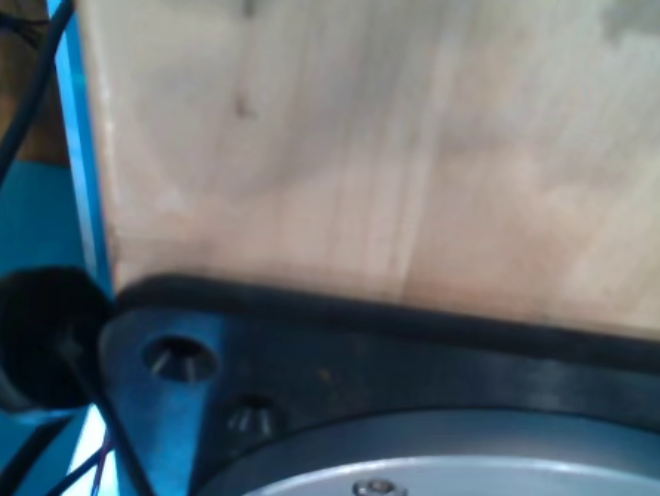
The camera is separated from the wooden board at (438, 110) by 10.8 cm.
The segment joining the black mounting plate at (438, 362) and the wooden board at (438, 110) has a length of 4.2 cm.
The depth of the black mounting plate at (438, 362) is 13.3 cm.
The range from the camera to the spot at pixel (536, 0) is 9.7 cm.
The camera sees the spot at pixel (468, 455) at a depth of 13.2 cm.
The spot at pixel (125, 379) appears at a camera distance of 14.3 cm.
The distance from the camera to the spot at pixel (605, 240) is 12.0 cm.
The camera is separated from the spot at pixel (628, 54) by 10.0 cm.
